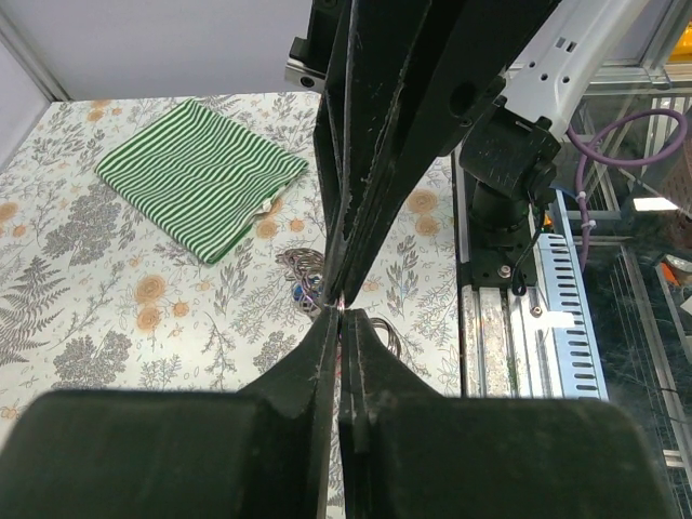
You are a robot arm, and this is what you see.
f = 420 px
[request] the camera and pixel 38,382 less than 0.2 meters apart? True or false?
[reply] False
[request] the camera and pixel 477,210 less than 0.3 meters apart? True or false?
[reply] False
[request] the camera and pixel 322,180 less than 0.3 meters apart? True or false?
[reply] True
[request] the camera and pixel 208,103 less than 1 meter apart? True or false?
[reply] True
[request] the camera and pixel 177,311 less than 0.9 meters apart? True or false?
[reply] True
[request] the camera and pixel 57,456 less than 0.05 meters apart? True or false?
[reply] True
